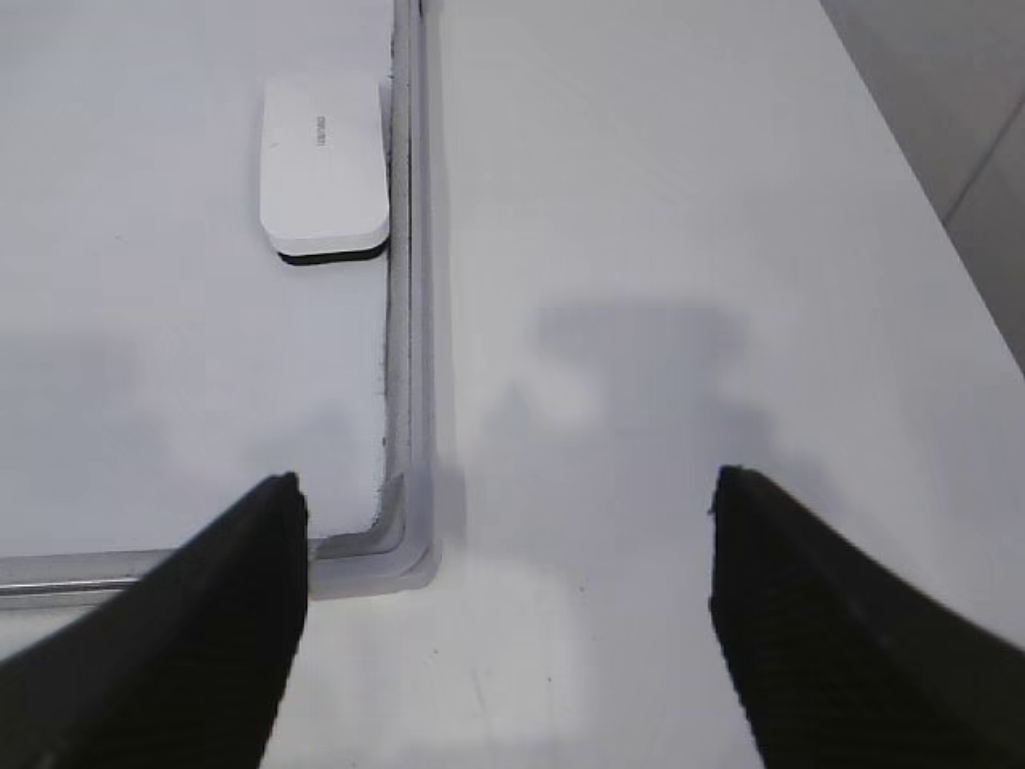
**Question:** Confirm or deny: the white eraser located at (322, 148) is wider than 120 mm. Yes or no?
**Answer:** No

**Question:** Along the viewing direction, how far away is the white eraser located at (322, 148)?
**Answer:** ~418 mm

